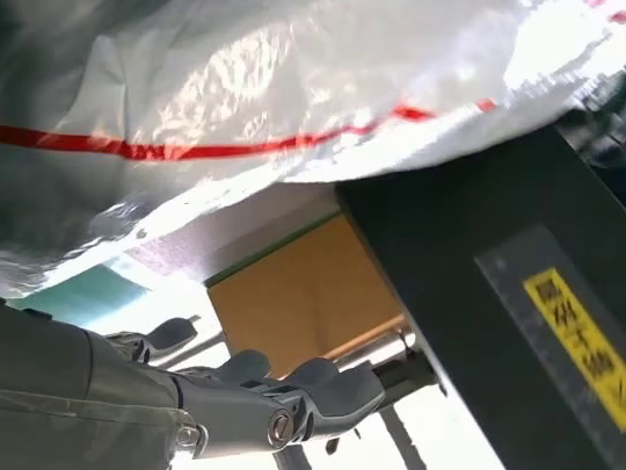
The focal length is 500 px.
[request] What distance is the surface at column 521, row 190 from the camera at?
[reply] 0.355 m
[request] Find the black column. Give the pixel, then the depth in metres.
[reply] column 523, row 342, 0.321 m
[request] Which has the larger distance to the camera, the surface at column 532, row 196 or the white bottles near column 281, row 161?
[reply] I can't tell, because I don't see any white bottles.
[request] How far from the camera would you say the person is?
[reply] There isn't a person in this view.
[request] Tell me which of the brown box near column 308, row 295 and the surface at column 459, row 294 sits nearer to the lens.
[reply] the surface at column 459, row 294
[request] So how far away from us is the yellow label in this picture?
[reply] 0.315 m
